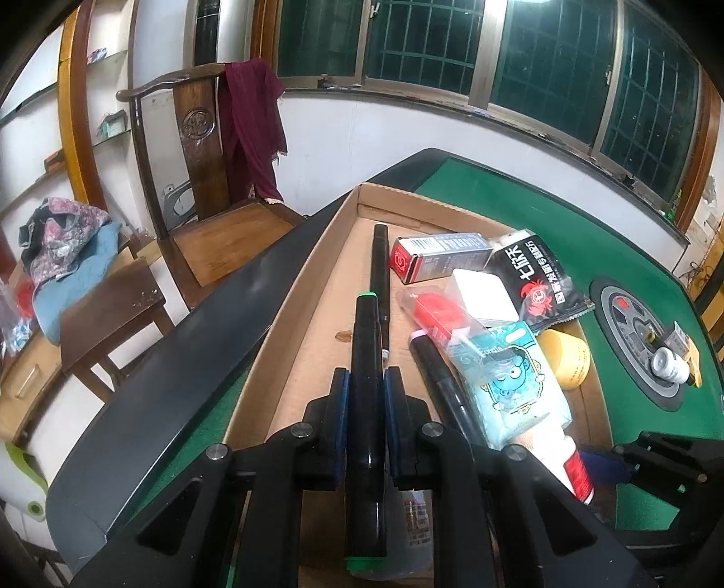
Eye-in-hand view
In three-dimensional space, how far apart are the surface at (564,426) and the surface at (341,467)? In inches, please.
Approximately 5.1in
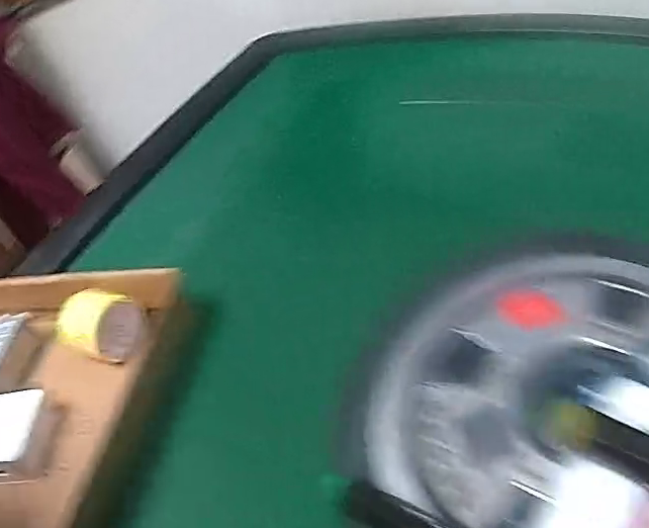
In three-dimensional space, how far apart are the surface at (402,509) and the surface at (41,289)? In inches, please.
Approximately 10.7in
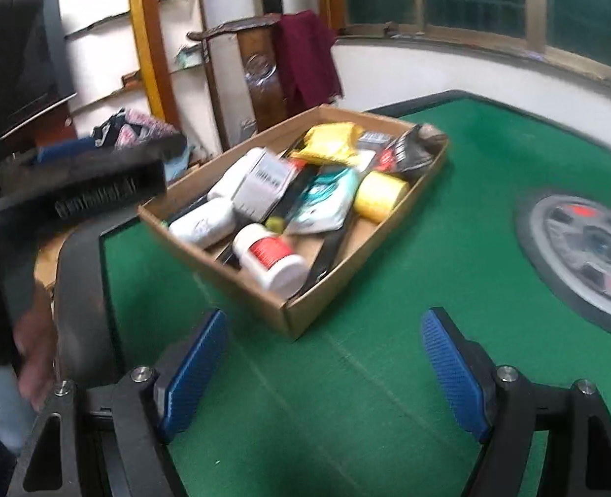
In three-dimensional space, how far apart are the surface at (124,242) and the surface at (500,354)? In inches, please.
Approximately 14.0in
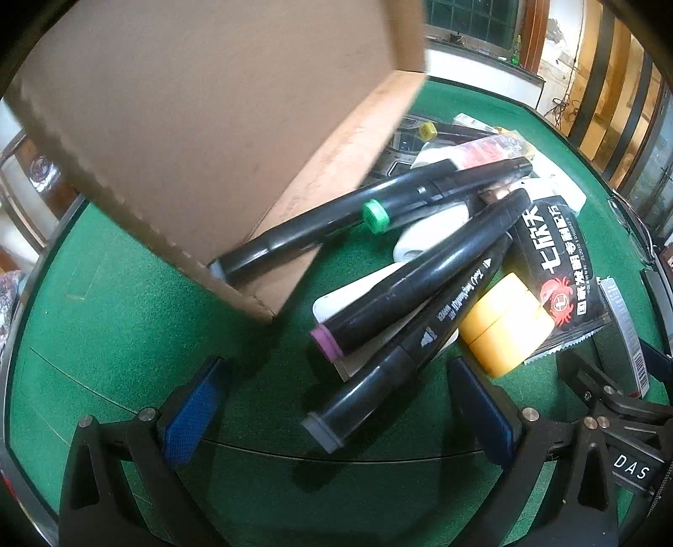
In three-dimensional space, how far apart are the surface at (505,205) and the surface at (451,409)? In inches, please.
Approximately 3.9in
